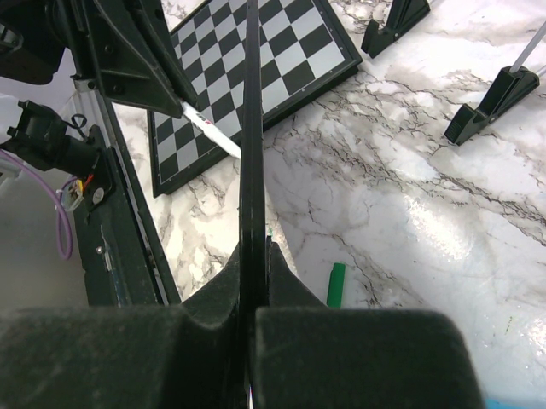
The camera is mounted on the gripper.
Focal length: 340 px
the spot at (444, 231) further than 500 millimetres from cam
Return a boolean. false
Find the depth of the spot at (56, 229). 622 millimetres
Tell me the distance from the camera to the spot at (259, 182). 96 millimetres
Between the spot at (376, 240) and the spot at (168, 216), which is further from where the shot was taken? the spot at (168, 216)
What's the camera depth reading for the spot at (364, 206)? 316 millimetres
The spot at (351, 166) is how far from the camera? 336 millimetres
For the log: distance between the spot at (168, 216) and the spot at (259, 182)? 396 millimetres
